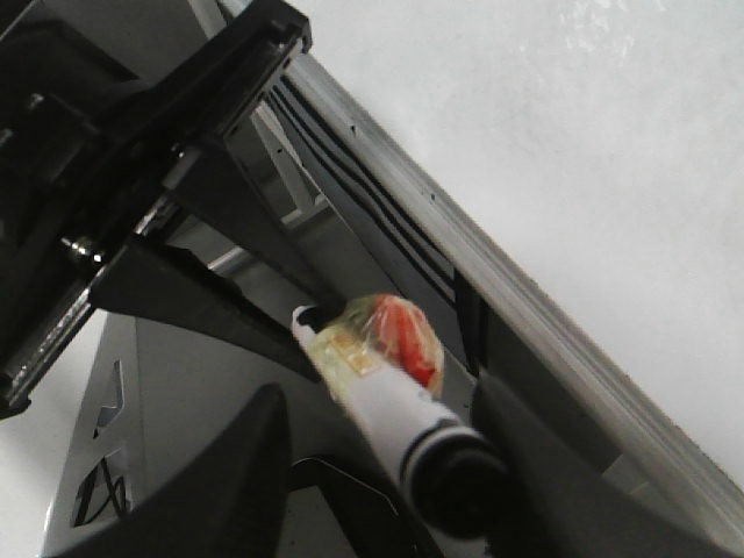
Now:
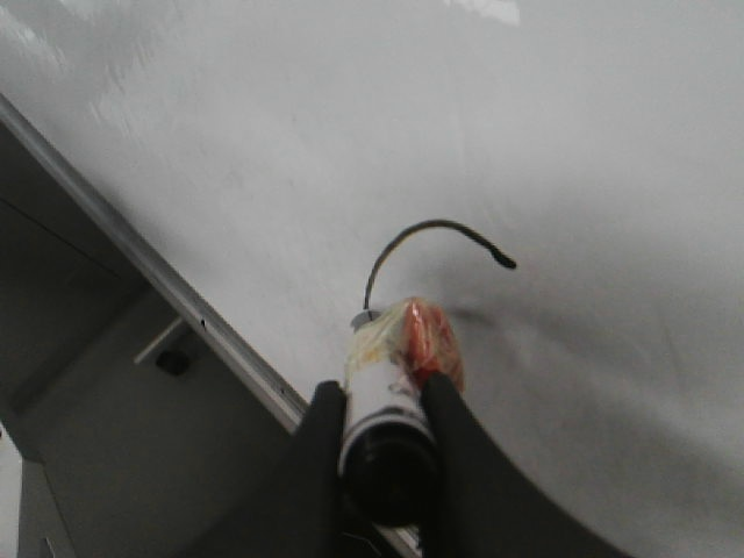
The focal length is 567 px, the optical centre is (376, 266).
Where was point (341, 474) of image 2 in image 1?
on the gripper
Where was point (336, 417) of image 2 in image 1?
on the gripper
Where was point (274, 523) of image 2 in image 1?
on the gripper
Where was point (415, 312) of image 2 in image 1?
moved
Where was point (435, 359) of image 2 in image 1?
moved
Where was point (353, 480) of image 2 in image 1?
on the gripper
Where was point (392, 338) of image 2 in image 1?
moved
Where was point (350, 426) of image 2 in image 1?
on the gripper
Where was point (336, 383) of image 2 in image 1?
on the gripper
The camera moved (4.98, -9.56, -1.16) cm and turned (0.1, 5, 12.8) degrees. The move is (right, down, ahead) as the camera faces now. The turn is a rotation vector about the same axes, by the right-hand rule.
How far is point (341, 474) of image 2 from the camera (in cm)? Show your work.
Same point in image 1: it moves with the camera, so can't triangulate
Estimated depth ≈ 8.3 cm
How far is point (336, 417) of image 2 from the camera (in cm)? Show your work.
Same point in image 1: it moves with the camera, so can't triangulate
Estimated depth ≈ 9.4 cm
